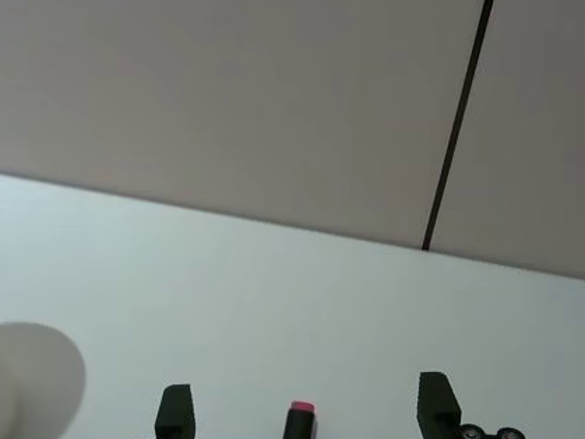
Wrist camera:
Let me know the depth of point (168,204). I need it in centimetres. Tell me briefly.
Around 39.6 cm.
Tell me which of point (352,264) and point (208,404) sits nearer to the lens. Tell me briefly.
Point (208,404), by the look of it.
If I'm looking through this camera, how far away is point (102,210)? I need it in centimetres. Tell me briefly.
Roughly 39.2 cm.
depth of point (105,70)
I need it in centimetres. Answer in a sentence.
It's 33.0 cm away.
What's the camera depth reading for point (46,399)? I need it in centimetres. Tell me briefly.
Approximately 29.6 cm.
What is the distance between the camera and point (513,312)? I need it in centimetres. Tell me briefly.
33.7 cm from the camera.
